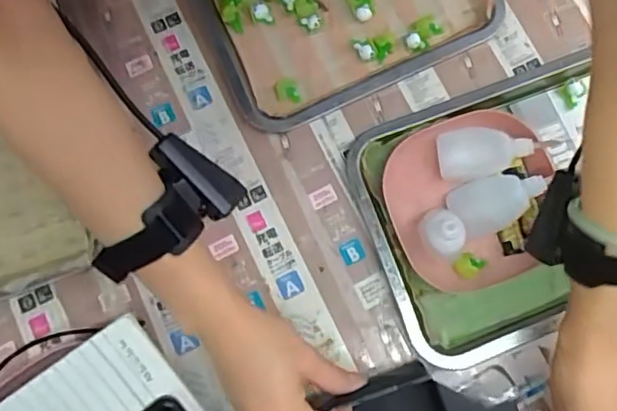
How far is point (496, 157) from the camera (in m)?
0.487
